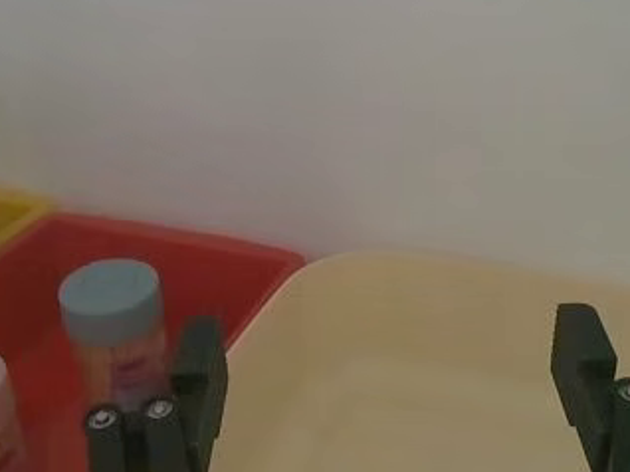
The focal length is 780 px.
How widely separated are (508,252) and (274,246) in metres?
0.142

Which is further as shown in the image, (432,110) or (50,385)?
(50,385)

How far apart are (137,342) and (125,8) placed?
0.627ft

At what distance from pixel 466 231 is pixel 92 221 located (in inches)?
9.18

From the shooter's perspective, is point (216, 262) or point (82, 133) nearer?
point (216, 262)

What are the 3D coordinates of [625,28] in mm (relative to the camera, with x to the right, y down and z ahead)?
(144, -96, 349)

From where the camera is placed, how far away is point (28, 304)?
1.594 ft

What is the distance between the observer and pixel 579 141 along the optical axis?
38.2 centimetres

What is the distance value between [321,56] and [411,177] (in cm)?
8.2

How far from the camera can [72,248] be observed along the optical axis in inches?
19.54

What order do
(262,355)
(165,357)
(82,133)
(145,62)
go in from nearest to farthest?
1. (262,355)
2. (165,357)
3. (145,62)
4. (82,133)

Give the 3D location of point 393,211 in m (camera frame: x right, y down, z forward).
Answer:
(0.045, -0.014, 0.442)

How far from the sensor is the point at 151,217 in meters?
0.506

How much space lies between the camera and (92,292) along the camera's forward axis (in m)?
0.398

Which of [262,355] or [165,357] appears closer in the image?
[262,355]

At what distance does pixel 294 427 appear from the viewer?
1.379ft

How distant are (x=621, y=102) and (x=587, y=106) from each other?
0.016 meters

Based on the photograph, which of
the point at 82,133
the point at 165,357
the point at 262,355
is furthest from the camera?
the point at 82,133

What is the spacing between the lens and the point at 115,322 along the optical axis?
1.265 feet

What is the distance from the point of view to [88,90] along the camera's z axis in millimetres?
482

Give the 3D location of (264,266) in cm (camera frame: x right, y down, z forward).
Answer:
(-2.9, 1.7, 45.3)

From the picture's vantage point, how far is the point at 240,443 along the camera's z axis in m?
0.380

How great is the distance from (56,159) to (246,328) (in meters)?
0.216
